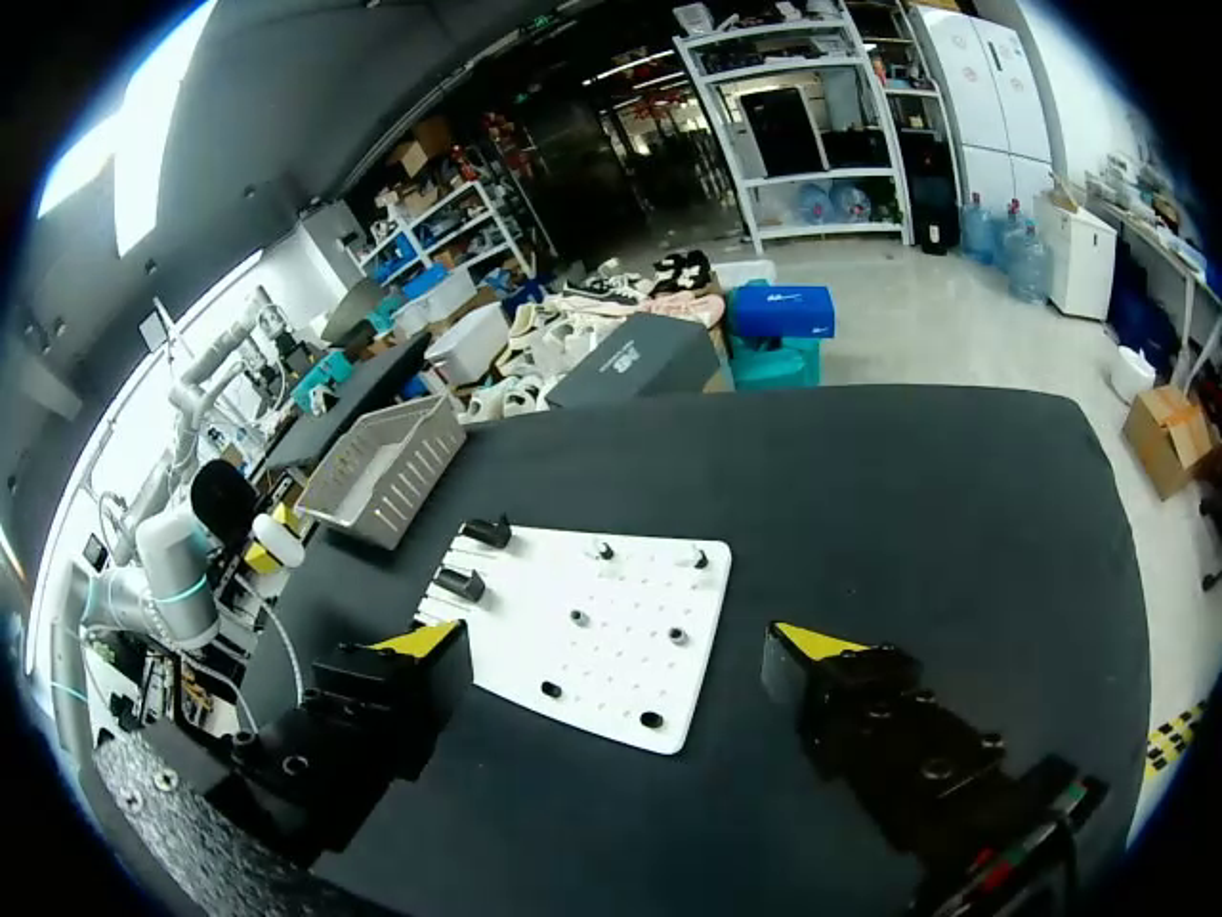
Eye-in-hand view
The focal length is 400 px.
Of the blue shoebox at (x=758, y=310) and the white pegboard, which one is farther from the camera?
the blue shoebox
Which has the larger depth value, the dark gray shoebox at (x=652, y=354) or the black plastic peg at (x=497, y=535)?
the dark gray shoebox
